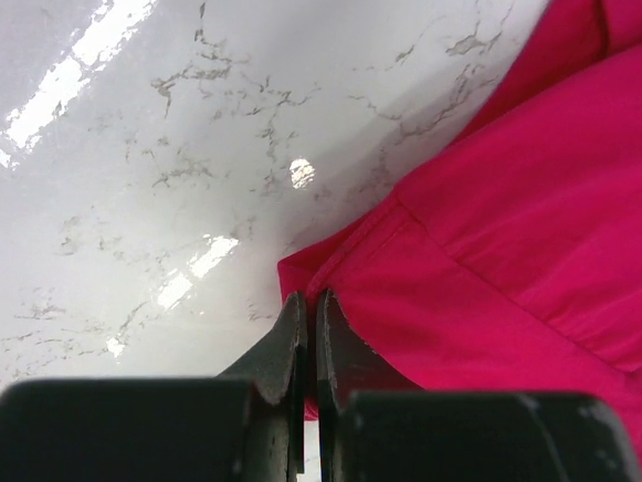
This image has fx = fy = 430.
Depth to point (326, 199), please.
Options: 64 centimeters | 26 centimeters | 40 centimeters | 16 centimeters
16 centimeters
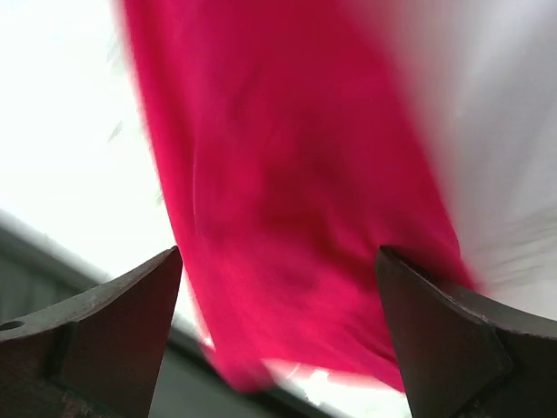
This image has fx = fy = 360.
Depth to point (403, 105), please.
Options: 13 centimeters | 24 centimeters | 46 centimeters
13 centimeters
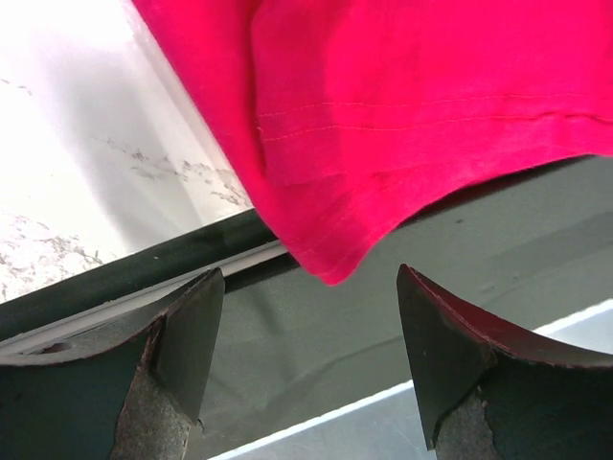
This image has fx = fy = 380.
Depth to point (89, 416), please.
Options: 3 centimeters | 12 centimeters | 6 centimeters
6 centimeters
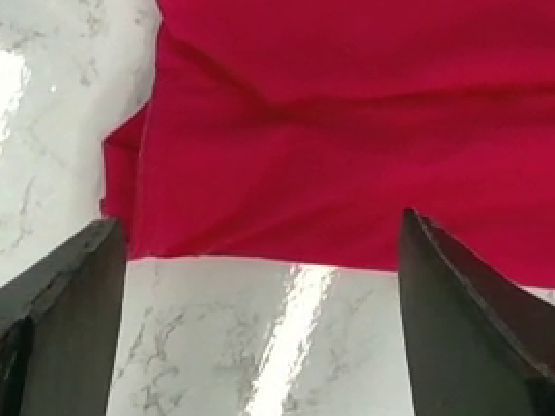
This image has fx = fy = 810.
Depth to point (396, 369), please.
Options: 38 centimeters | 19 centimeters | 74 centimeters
38 centimeters
